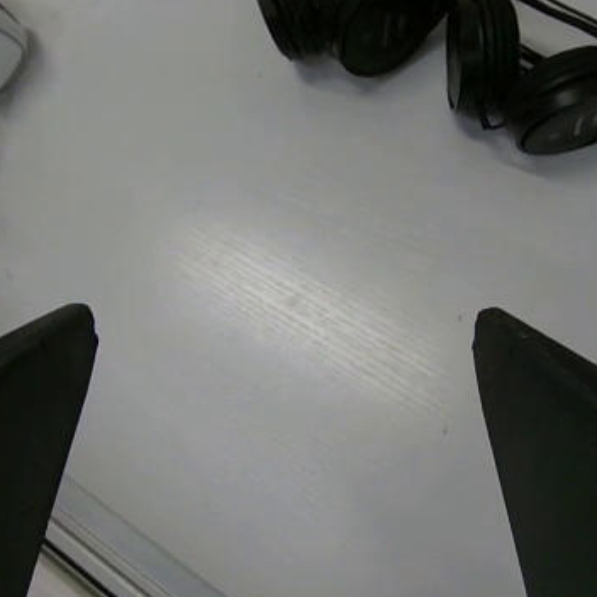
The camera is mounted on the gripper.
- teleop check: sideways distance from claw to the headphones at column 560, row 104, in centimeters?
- 13.2cm right
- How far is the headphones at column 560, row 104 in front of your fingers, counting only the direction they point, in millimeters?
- Approximately 185mm
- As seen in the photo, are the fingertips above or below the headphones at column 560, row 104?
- Below
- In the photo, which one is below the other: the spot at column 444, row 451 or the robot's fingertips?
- The spot at column 444, row 451
